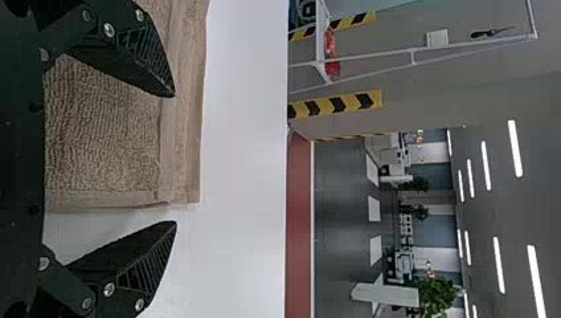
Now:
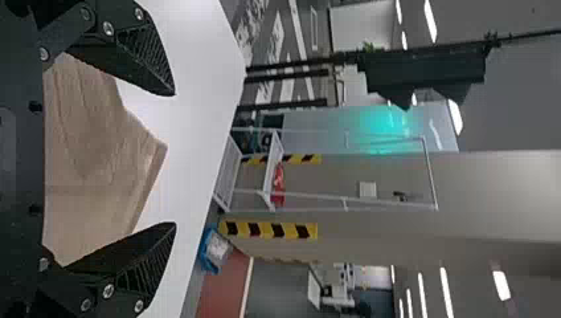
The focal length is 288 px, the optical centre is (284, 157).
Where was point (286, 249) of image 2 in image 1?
[347, 125]
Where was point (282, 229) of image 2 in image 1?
[342, 102]
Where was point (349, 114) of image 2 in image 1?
out of view
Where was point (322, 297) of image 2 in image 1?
[380, 176]
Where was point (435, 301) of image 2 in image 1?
[501, 164]
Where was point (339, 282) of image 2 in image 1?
[396, 161]
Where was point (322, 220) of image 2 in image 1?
[385, 84]
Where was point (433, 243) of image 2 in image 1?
[522, 86]
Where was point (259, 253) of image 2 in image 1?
[319, 136]
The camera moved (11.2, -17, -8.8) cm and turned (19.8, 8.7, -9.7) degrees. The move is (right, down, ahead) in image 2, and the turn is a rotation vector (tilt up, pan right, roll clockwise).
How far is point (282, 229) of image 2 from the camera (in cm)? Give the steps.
Match in image 1: (342, 102)
Lens distortion: small
With the camera's turn undone = (342, 102) rotated by (-19.8, -8.7, 9.7) degrees = (297, 209)
Parallax in y = 209 - 229 = -20 px
Pixels from centre = 209 - 157 = 52 px
Depth = (focal length × move down - pixels from centre × move ahead) / parallax = (288 × (-17) - 52 × (-8.8)) / (-20) = (-4896 - (-457.6)) / (-20) = -4438.4 / (-20) = 221.9 cm
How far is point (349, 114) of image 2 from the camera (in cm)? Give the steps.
Match in image 1: out of view, so can't triangulate
Depth by eye ≈ 273.4 cm
